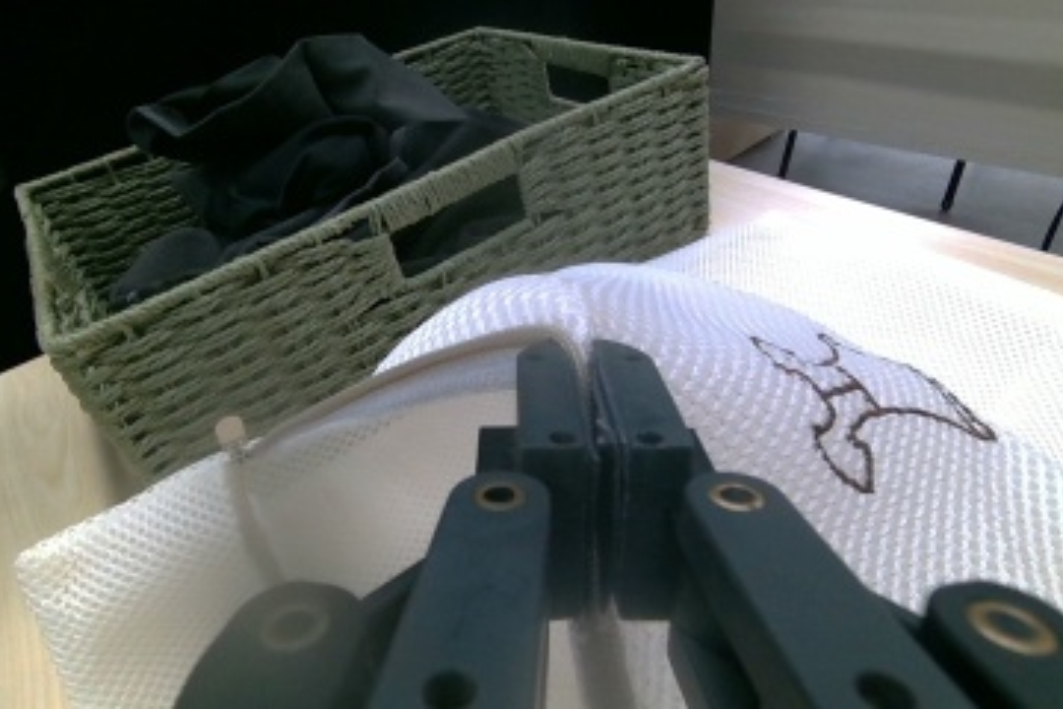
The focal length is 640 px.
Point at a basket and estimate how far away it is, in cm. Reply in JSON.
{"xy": [243, 347], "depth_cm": 28.9}
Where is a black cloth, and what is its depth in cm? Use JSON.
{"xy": [326, 125], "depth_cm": 33.8}
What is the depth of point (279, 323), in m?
0.293
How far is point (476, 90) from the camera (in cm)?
56.7
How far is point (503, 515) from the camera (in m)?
0.067
